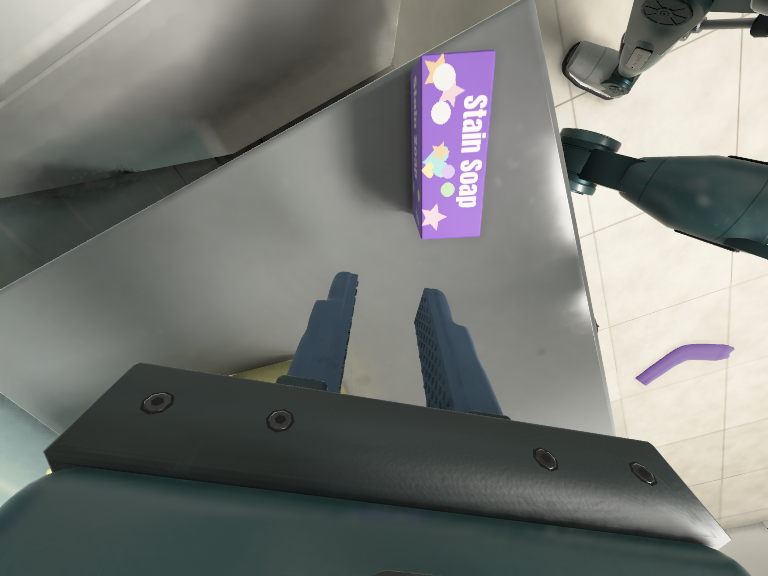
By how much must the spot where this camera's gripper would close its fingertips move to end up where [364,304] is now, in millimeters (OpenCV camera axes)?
(-19, 9, 124)

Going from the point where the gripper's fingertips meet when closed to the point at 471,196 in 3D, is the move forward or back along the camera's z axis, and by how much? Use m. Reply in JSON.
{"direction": "forward", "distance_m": 0.023}

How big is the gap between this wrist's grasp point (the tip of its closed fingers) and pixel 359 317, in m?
0.134

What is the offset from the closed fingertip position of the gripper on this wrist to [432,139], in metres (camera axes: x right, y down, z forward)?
(0.023, -0.081, 0.009)

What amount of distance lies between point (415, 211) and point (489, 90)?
0.081 m

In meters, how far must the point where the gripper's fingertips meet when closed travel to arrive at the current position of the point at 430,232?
0.056

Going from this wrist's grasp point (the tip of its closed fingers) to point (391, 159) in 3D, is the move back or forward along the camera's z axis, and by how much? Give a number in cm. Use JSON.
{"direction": "forward", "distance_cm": 7.0}

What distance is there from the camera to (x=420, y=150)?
6.52 inches

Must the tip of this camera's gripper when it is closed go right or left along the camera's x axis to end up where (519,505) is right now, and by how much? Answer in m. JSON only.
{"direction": "right", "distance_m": 0.020}

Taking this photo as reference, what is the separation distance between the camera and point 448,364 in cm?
10.1

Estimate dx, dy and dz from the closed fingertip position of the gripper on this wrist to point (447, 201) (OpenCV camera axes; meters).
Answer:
(0.034, -0.053, 0.024)

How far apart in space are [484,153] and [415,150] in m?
0.045

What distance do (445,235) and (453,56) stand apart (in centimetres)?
8.6

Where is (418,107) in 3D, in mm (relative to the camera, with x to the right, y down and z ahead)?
(18, -94, 164)

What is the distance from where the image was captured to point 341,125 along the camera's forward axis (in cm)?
21.2

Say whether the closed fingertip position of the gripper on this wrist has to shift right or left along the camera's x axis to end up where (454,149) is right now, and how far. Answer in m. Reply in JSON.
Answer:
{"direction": "right", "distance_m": 0.035}

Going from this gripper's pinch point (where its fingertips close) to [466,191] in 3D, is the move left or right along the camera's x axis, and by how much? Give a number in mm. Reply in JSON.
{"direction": "right", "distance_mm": 44}

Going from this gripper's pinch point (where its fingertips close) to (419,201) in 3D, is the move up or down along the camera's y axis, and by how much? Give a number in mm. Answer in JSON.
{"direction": "up", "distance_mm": 55}

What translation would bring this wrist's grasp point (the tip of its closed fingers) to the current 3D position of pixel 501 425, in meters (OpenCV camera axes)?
(0.023, 0.024, -0.087)

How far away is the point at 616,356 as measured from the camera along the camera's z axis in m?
1.383
